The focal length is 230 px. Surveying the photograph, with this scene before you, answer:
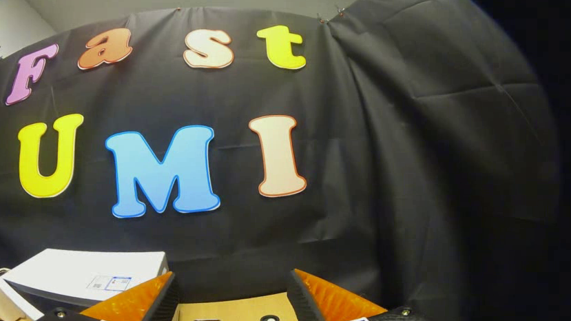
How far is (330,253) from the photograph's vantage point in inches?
28.40

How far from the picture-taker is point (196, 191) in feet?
2.030

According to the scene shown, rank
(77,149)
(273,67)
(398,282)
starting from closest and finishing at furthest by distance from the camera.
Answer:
(77,149)
(398,282)
(273,67)

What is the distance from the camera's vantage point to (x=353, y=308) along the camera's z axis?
0.086 meters

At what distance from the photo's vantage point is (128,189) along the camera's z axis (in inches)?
20.83

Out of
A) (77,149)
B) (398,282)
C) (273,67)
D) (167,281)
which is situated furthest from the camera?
(273,67)

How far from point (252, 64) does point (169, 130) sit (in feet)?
1.377

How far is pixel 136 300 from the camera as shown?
0.075m

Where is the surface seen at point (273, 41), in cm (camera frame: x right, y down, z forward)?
(-1.3, -57.1, 81.0)

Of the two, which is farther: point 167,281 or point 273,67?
point 273,67

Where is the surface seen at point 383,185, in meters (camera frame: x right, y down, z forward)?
(0.356, 0.089, 0.726)

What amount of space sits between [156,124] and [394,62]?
87.0 centimetres

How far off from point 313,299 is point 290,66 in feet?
2.889

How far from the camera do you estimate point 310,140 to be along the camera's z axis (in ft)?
2.605

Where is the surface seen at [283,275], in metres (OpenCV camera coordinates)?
(0.014, 0.430, 0.649)

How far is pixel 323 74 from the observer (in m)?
0.856

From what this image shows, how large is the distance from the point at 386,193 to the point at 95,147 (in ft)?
3.199

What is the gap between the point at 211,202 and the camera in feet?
2.072

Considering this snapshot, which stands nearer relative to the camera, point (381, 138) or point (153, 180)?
point (153, 180)

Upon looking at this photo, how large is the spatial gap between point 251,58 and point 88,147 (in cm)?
67.6

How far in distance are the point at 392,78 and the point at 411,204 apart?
0.491 meters

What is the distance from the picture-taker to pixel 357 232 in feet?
2.436

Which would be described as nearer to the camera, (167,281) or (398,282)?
(167,281)
